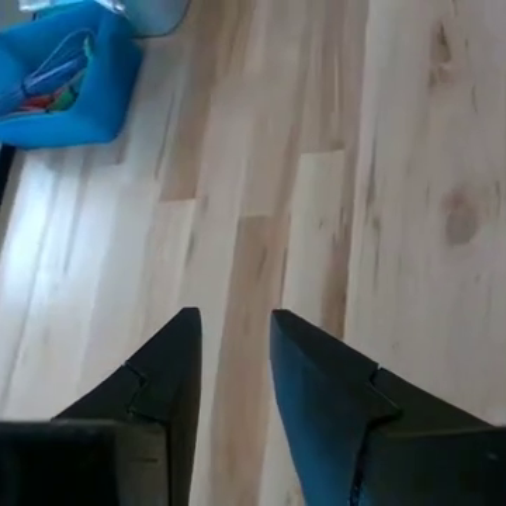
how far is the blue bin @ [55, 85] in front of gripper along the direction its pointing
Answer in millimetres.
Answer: 403 mm forward.
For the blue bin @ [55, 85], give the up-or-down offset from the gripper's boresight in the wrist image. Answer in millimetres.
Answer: Nudge it 63 mm up.
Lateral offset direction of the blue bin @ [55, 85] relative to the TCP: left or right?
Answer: Easy: left.
